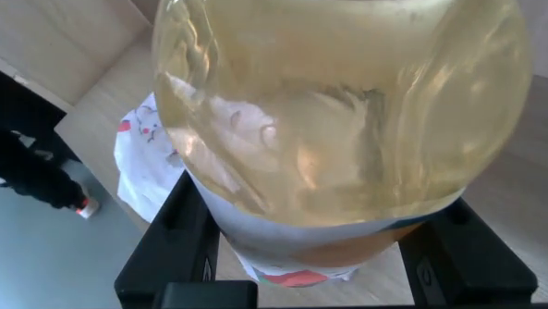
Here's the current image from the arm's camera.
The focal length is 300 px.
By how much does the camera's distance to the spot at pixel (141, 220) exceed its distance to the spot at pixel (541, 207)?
~17.1 centimetres
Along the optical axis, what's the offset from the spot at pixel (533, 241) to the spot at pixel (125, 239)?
~108.6 centimetres
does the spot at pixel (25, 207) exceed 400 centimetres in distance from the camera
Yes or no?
No
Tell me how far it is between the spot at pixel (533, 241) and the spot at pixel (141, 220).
~50.8 centimetres
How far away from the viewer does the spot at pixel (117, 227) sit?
~143.7 centimetres
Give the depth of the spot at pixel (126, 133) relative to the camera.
~41.9 centimetres
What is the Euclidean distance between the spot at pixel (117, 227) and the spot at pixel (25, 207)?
~69.5 centimetres
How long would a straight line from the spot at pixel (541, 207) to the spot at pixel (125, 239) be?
~147.9 centimetres
